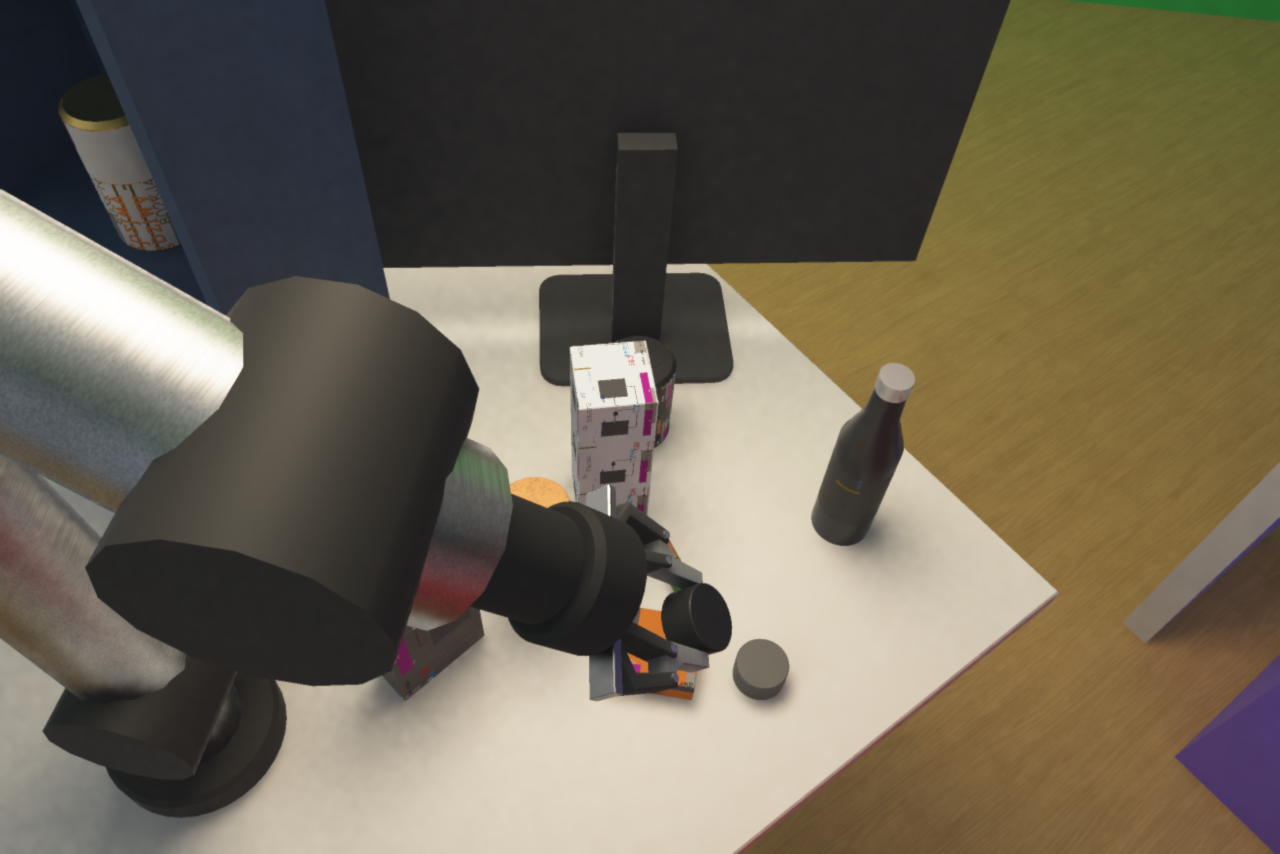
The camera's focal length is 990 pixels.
The bottle at (863,461) is how far from the camera?
a: 890 mm
b: 599 mm
=> a: 890 mm
How far is the monitor at (655,144) from me, looking through this camera?
a: 1530 mm
b: 928 mm
c: 2522 mm
d: 4158 mm
=> b: 928 mm
How much is the distance from the box at (613,421) to the bottle at (863,461)?
a: 111 mm
b: 228 mm
c: 470 mm
d: 970 mm
=> b: 228 mm
Which is at a greater distance from the camera, the cylinder at (697,618) or the surface at (575,63)?
a: the cylinder at (697,618)
b: the surface at (575,63)
=> b: the surface at (575,63)
Distance of the surface at (607,260) from the lens?
a: 716 mm
b: 1068 mm
=> b: 1068 mm
